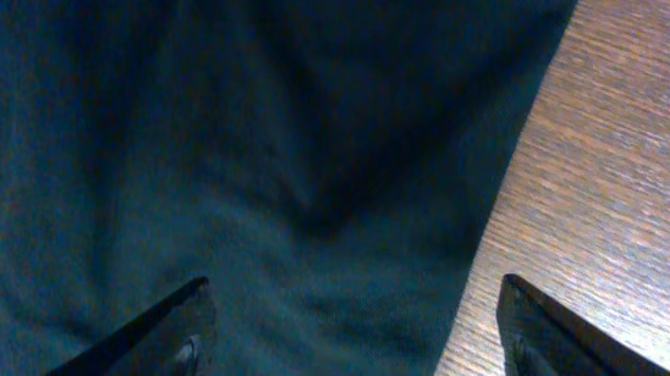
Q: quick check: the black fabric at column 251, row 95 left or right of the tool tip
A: left
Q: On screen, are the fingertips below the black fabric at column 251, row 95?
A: yes
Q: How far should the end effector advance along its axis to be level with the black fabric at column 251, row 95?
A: 0.051 m
